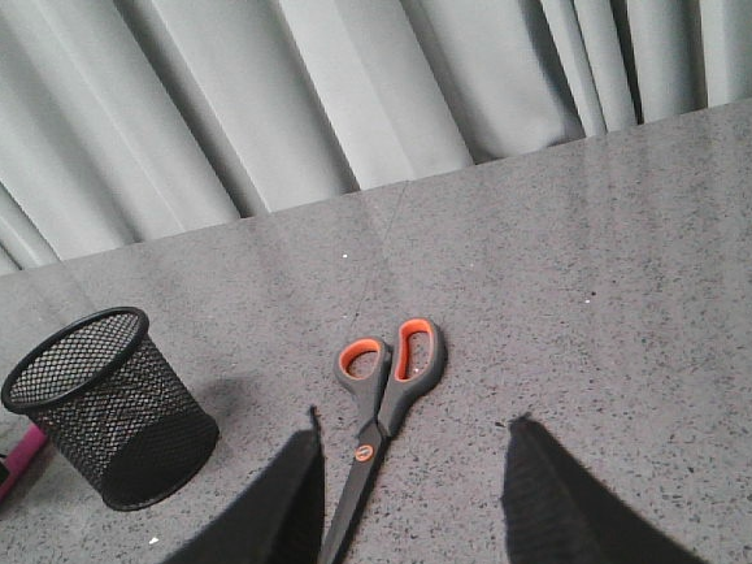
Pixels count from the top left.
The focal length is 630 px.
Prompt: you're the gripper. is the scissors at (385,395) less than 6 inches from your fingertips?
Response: no

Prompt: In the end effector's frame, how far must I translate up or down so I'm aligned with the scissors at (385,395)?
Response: 4.9 inches down

